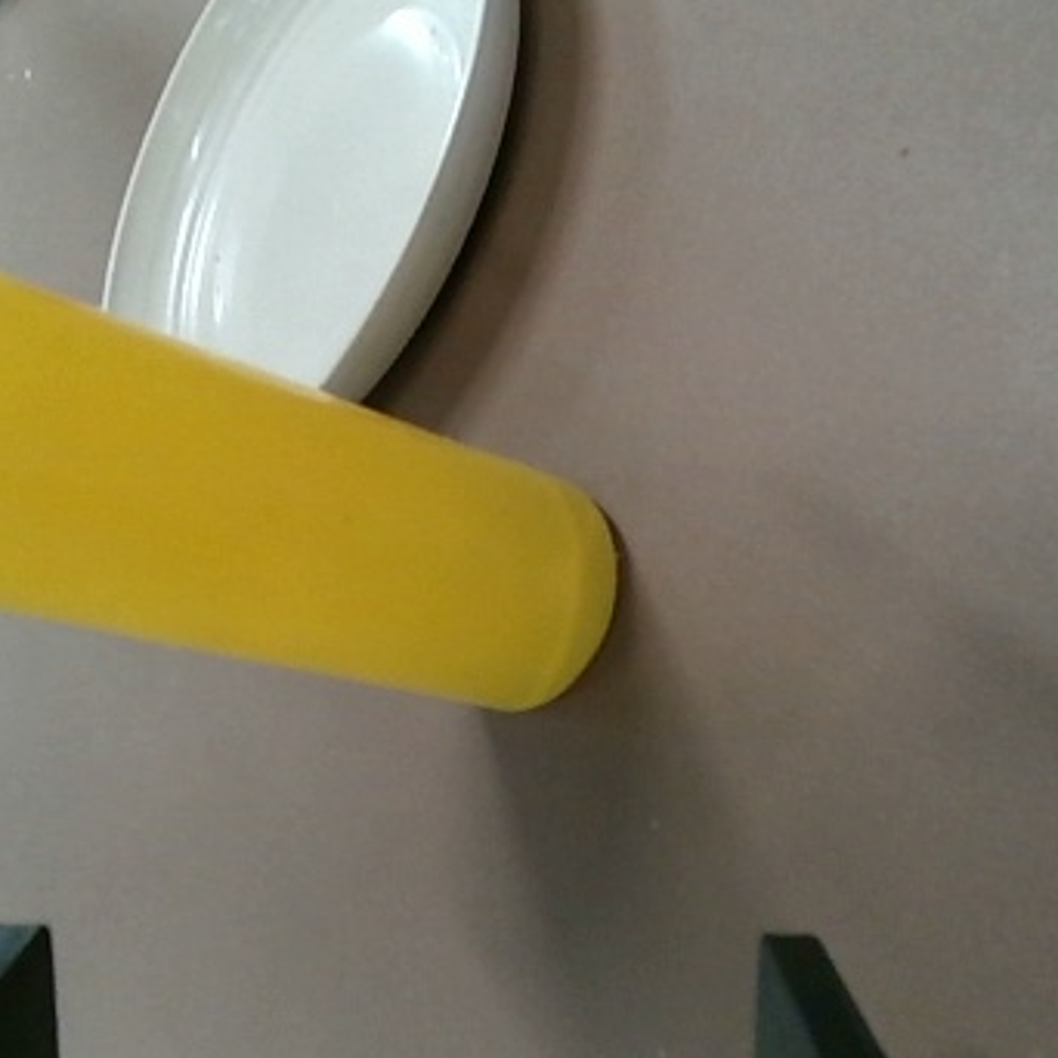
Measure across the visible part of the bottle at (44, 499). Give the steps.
Real size ~ 4.3 cm
Opposite edges: (22, 611), (83, 307)
Size in the image = sqrt((83 - 22)**2 + (611 - 307)**2) = 310 px
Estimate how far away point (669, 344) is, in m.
0.23
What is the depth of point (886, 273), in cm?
19.8
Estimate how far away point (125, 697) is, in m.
0.38
